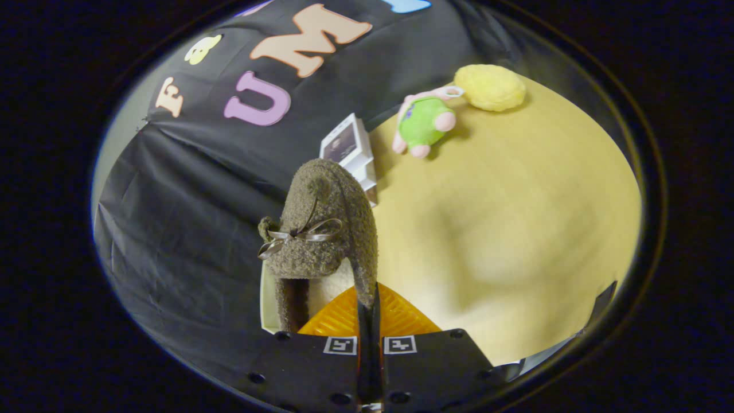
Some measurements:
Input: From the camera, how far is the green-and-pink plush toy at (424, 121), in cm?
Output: The green-and-pink plush toy at (424, 121) appears at a camera distance of 32.7 cm.
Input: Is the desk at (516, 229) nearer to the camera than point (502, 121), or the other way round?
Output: Point (502, 121) and the desk at (516, 229) differ in depth, and the closer of them is the desk at (516, 229).
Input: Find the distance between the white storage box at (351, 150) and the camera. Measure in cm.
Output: The white storage box at (351, 150) sits 43.3 cm from the camera.
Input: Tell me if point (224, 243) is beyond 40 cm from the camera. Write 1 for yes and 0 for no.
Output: 1
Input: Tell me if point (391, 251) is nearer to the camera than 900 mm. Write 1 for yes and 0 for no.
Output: 1
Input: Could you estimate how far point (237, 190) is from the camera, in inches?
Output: Measured from the camera, point (237, 190) is 33.4 in away.
